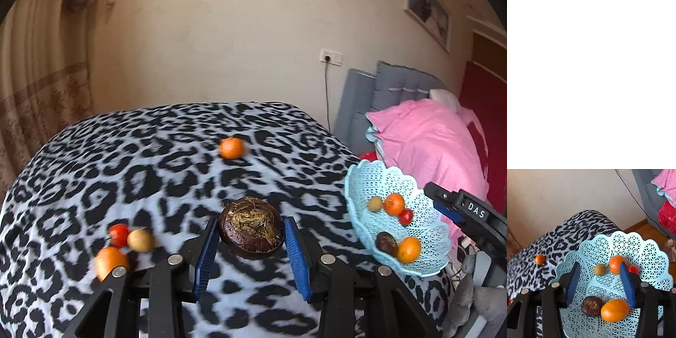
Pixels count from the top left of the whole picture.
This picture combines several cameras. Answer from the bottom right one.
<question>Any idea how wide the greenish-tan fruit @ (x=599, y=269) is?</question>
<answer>3 cm.</answer>
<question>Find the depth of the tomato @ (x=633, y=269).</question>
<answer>18 cm.</answer>
